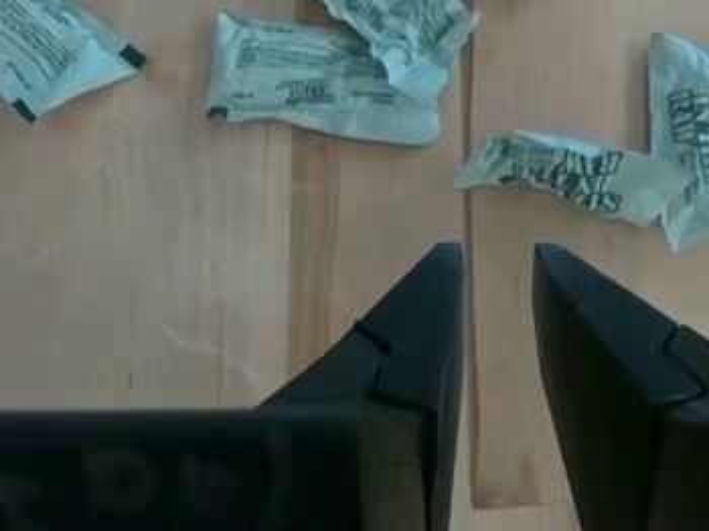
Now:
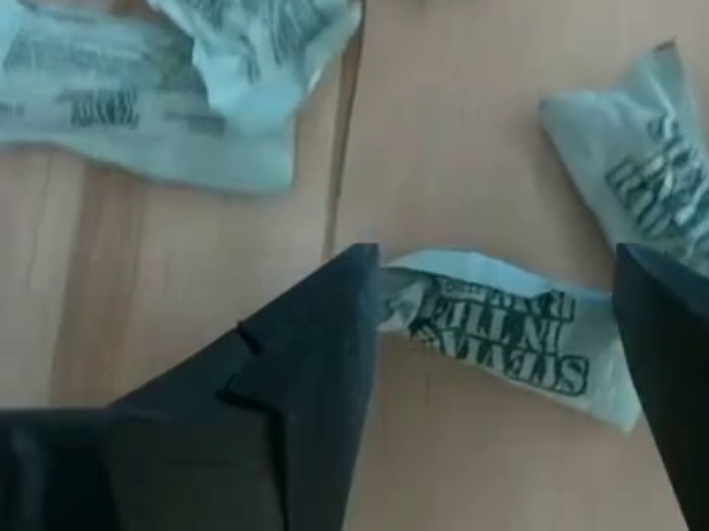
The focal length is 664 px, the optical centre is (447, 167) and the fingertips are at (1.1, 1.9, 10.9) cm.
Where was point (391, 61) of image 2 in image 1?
[494, 44]
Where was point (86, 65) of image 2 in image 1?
[294, 62]
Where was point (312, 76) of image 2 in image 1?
[451, 59]
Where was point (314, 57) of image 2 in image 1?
[447, 47]
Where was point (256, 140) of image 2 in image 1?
[417, 107]
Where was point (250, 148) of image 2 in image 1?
[412, 113]
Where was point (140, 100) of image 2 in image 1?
[333, 84]
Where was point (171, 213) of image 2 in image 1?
[359, 160]
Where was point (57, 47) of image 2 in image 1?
[273, 50]
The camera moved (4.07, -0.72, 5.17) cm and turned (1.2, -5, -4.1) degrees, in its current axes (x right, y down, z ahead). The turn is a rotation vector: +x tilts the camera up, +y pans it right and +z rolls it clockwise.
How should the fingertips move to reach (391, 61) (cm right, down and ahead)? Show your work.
In image 1: (494, 44)
Lens distortion: small
Corrected for the turn = (494, 44) rotated by (-1.2, 5, 4.1) degrees = (561, 63)
Shift in x = 561 − 391 = 170 px
Pixels from centre = 561 − 447 = 114 px
Depth = (focal length × move right − pixels from centre × move ahead) / shift = (664 × 4.07 − 114 × 5.17) / 170 = (2702.48 − 589.38) / 170 = 2113.1 / 170 = 12.4 cm
Right of the camera = (x − centre x) × depth / focal length = (391 − 447) × 12.4 / 664 = -1.0 cm
Down from the camera = (y − centre y) × depth / focal length = (61 − 167) × 12.4 / 664 = -2.0 cm
Offset = (right, down, depth) − fingertips = (-1.0, -2.0, 12.4) − (1.1, 1.9, 10.9) = (-2.1, -3.9, 1.5) cm
If I closed now, would that point be between the fingertips? no
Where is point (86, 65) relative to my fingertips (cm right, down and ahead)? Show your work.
In image 1: (294, 62)
Lens distortion: small
Corrected for the turn = (294, 62) rotated by (-1.2, 5, 4.1) degrees = (362, 69)
Shift in x = 362 − 86 = 276 px
Pixels from centre = 362 − 447 = -85 px
Depth = (focal length × move right − pixels from centre × move ahead) / shift = (664 × 4.07 − (-85) × 5.17) / 276 = (2702.48 − (-439.45)) / 276 = 3141.93 / 276 = 11.4 cm
Right of the camera = (x − centre x) × depth / focal length = (86 − 447) × 11.4 / 664 = -6.2 cm
Down from the camera = (y − centre y) × depth / focal length = (65 − 167) × 11.4 / 664 = -1.8 cm
Offset = (right, down, depth) − fingertips = (-6.2, -1.8, 11.4) − (1.1, 1.9, 10.9) = (-7.3, -3.7, 0.5) cm
If I closed now, would that point be between the fingertips? no
